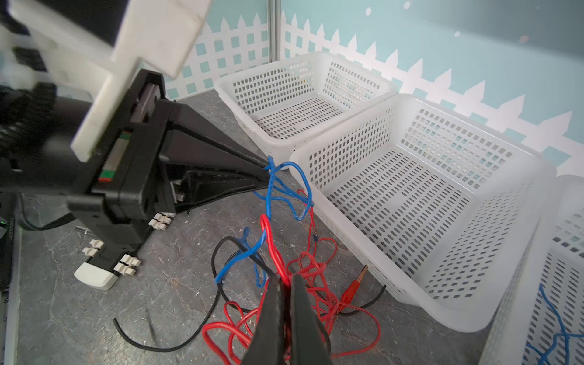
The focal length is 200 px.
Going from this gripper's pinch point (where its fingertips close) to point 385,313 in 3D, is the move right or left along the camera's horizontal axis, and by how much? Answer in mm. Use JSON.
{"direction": "right", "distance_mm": 132}

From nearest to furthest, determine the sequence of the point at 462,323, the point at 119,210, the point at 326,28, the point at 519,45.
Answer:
the point at 119,210
the point at 462,323
the point at 519,45
the point at 326,28

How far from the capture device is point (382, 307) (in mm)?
275

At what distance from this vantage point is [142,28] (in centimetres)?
6.8

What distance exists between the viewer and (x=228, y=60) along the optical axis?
0.707 metres

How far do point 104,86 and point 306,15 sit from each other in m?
0.702

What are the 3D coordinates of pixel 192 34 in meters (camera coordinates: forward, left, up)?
(0.073, 0.034, 0.047)

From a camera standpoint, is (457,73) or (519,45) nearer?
(519,45)

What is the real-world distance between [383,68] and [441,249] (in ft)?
1.326

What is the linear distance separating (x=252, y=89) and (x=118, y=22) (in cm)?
46.8

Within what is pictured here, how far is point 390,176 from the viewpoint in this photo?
41.8 centimetres

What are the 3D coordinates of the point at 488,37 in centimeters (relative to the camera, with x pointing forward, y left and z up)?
(35.2, -34.7, 22.0)

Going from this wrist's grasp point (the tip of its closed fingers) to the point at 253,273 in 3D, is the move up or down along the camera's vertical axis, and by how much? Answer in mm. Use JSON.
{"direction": "down", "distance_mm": 85}

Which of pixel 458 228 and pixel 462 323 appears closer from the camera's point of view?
pixel 462 323

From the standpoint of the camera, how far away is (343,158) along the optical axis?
0.392m

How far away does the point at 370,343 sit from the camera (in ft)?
0.821

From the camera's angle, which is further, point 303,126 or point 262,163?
point 303,126

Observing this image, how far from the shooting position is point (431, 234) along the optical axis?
0.339 meters

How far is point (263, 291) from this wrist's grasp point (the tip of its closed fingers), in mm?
218

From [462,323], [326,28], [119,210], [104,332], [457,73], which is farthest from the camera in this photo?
[326,28]

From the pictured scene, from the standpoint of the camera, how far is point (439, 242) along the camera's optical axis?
0.329 m

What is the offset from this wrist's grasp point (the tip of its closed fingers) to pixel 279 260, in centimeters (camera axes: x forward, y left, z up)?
(0.3, 0.3, 1.2)

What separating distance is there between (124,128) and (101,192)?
0.126 feet

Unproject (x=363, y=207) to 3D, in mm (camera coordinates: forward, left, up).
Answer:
(373, -140, -58)

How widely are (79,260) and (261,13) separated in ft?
2.521

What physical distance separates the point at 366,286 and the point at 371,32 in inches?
20.60

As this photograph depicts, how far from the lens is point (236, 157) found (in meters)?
0.144
